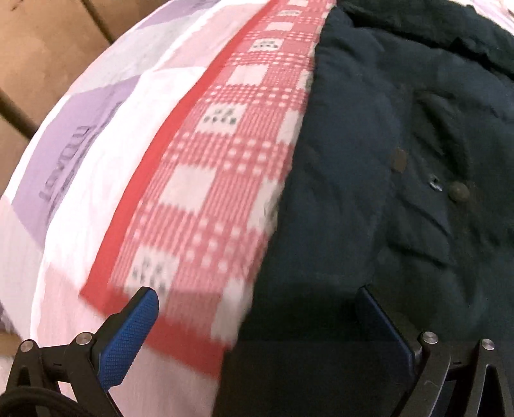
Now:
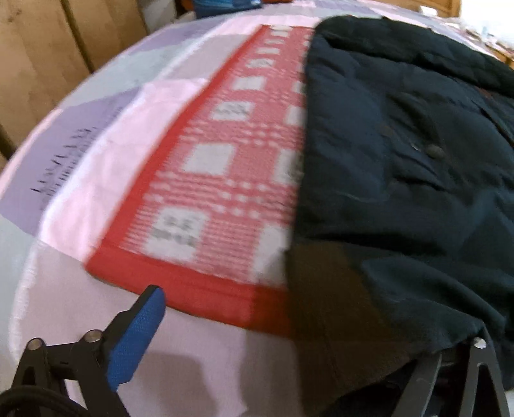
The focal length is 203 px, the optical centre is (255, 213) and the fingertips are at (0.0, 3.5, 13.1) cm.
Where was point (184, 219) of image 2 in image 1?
[157, 263]
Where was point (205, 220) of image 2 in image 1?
[175, 266]
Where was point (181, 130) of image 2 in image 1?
[165, 144]
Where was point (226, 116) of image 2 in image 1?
[212, 126]
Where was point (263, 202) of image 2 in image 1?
[233, 252]
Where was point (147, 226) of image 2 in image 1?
[126, 264]
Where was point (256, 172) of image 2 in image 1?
[231, 210]
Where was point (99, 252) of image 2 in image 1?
[90, 283]
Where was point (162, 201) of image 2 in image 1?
[139, 237]
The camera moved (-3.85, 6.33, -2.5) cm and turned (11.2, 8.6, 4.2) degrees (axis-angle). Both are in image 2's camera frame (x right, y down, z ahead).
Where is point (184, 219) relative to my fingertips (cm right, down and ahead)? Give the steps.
Same point in image 1: (157, 263)
Lens distortion: large, but it has little effect on this depth
Without the rotation = (157, 263) rotated by (-11.2, -8.6, -4.2) degrees = (112, 325)
Shift in y = 325 - 219 = 106 px
Pixels from centre = 325 - 213 = 112 px
Depth = (focal length * move down - pixels from centre * move ahead) / shift = (203 * 6.33 - 112 * (-2.5)) / 106 = (1284.99 - (-280)) / 106 = 1564.99 / 106 = 14.8 cm
Right of the camera ~ -5.4 cm
Down from the camera ~ 0.4 cm
From the fingertips = (right, down, depth) - fingertips = (-5.4, 0.4, 14.8) - (0.0, 3.5, 13.1) = (-5.4, -3.1, 1.7) cm
Is that point where the fingertips would close? no
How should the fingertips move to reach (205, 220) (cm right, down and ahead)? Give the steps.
Same point in image 1: (175, 266)
Lens distortion: small
Without the rotation = (175, 266) rotated by (-11.2, -8.6, -4.2) degrees = (135, 326)
Shift in y = 326 - 220 = 106 px
Pixels from centre = 326 - 213 = 113 px
Depth = (focal length * move down - pixels from centre * move ahead) / shift = (203 * 6.33 - 113 * (-2.5)) / 106 = (1284.99 - (-282.5)) / 106 = 1567.49 / 106 = 14.8 cm
Right of the camera = (x - centre x) * depth / focal length = (205 - 255) * 14.8 / 203 = -3.6 cm
Down from the camera = (y - centre y) * depth / focal length = (220 - 213) * 14.8 / 203 = 0.5 cm
From the fingertips = (right, down, depth) - fingertips = (-3.6, 0.5, 14.8) - (0.0, 3.5, 13.1) = (-3.6, -3.0, 1.7) cm
Is that point where the fingertips would close? no
